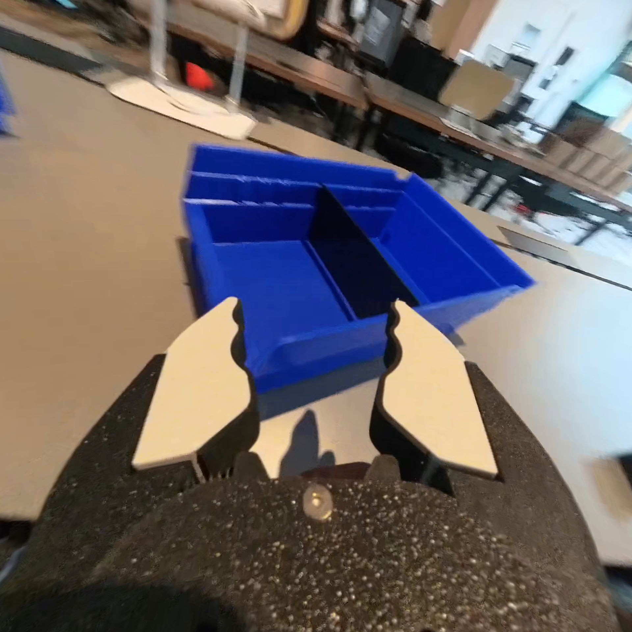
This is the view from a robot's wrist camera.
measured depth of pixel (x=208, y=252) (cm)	22
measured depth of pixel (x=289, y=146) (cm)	55
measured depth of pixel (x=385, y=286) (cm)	26
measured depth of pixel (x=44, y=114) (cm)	36
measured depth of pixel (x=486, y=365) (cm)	35
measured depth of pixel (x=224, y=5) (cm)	44
